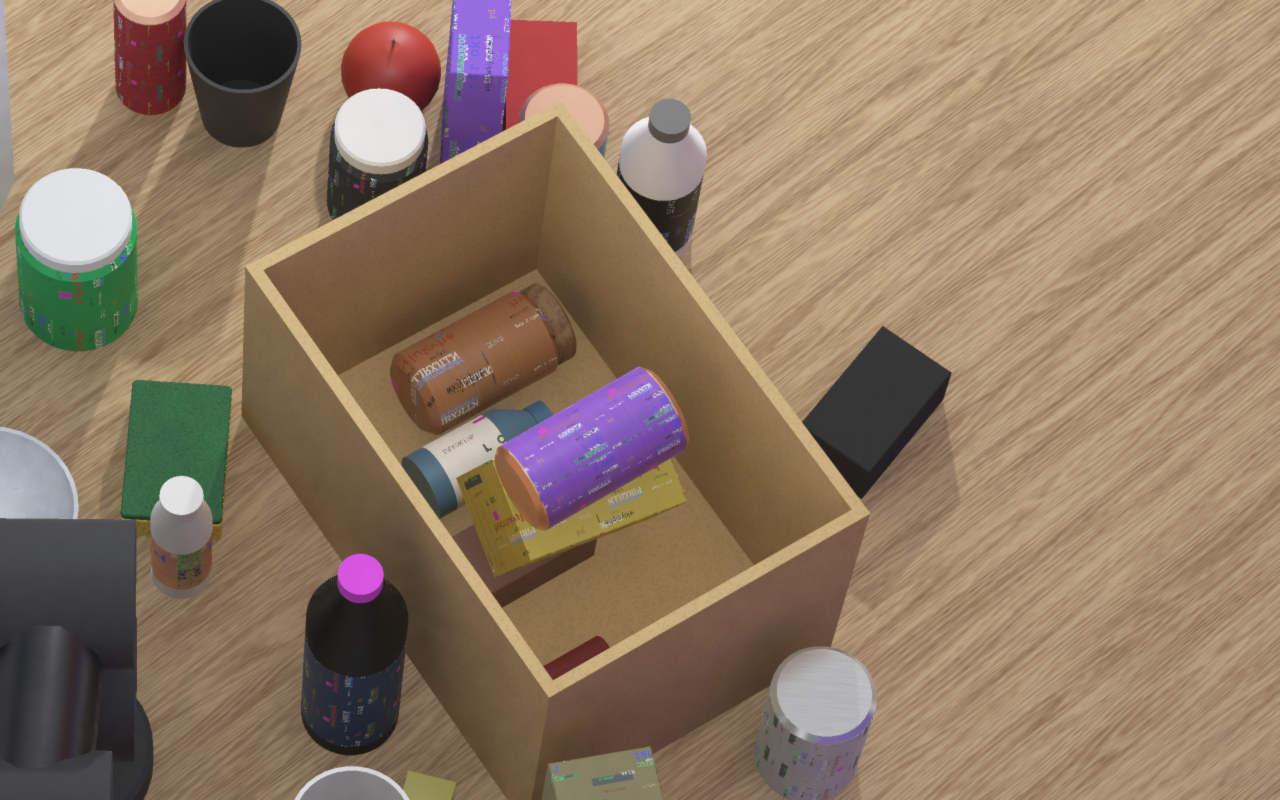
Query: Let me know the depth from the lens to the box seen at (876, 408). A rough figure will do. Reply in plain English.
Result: From the lens, the box seen at (876, 408) is about 3.3m away.
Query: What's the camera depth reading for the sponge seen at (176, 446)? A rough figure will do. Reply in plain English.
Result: From the lens, the sponge seen at (176, 446) is about 3.3m away.
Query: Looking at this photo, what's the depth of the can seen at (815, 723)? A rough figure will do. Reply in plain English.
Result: From where the picture was taken, the can seen at (815, 723) is about 3.1m away.
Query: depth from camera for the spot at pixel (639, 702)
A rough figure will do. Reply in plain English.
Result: Looking through the camera, the spot at pixel (639, 702) is about 3.1m away.
